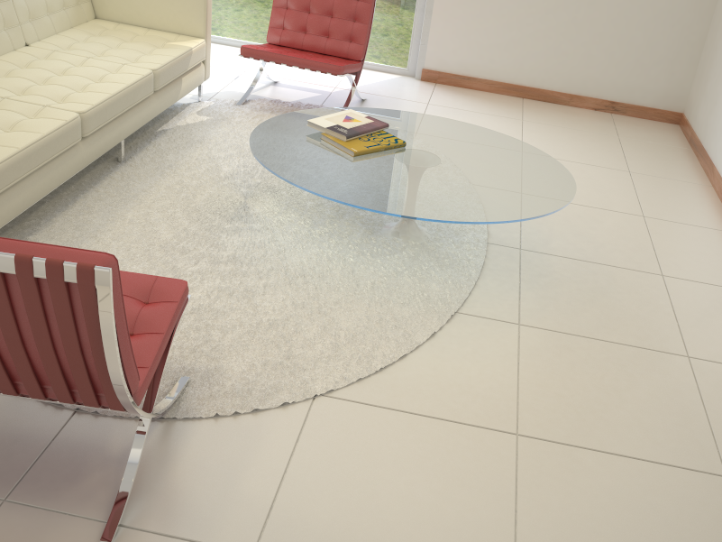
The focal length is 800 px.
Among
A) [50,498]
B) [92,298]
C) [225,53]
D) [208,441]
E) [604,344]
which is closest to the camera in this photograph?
[92,298]

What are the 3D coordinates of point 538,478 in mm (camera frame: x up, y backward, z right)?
(-653, -2530, 561)

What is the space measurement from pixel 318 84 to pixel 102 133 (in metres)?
2.34

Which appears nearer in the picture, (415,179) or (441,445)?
(441,445)

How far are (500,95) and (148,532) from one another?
15.8 feet

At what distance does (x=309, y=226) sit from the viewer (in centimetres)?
385

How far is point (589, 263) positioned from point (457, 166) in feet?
2.71

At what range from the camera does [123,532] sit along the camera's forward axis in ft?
7.20

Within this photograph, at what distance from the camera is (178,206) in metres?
3.87

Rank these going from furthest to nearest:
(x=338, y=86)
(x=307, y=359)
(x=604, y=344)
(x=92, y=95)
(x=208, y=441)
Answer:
(x=338, y=86)
(x=92, y=95)
(x=604, y=344)
(x=307, y=359)
(x=208, y=441)

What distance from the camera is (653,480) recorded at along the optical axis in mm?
2575

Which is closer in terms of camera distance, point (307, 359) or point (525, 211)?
point (307, 359)

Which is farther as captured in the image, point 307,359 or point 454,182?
point 454,182

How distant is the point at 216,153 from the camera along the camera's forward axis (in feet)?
14.8

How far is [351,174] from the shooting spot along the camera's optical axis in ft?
11.3

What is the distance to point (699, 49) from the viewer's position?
5.80 meters

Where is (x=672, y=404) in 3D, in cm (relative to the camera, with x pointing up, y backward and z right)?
(-49, -294, 116)

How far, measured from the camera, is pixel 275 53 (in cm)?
502

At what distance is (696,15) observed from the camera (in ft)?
18.7

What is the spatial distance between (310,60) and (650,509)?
3465 mm

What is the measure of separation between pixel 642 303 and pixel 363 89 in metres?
3.05

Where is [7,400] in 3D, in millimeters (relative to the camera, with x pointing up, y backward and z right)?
(-406, -2589, -1109)

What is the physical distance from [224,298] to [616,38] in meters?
4.08
